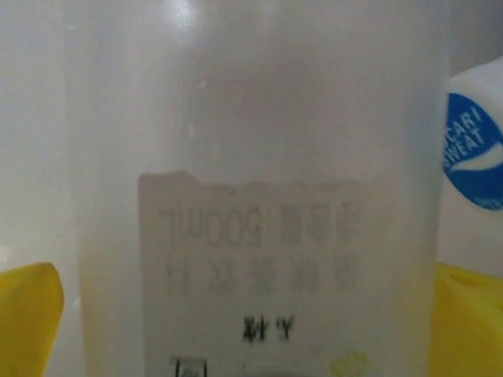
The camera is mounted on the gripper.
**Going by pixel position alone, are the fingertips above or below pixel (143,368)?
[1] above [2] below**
[1] above

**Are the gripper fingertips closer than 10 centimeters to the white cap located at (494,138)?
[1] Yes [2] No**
[1] Yes

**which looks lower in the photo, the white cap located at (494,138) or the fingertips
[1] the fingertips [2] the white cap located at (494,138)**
[1] the fingertips

